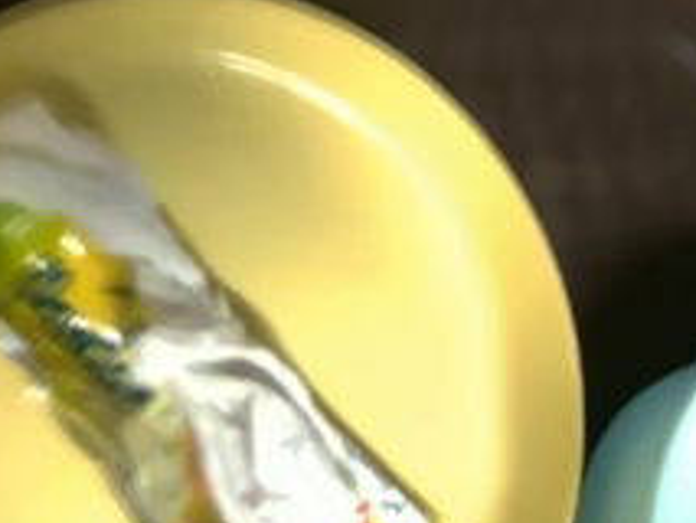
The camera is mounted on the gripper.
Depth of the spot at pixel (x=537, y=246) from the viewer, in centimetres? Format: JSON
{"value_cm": 26.5}
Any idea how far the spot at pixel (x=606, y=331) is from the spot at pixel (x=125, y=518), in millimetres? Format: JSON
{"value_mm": 140}
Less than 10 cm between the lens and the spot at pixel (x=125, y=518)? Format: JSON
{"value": false}
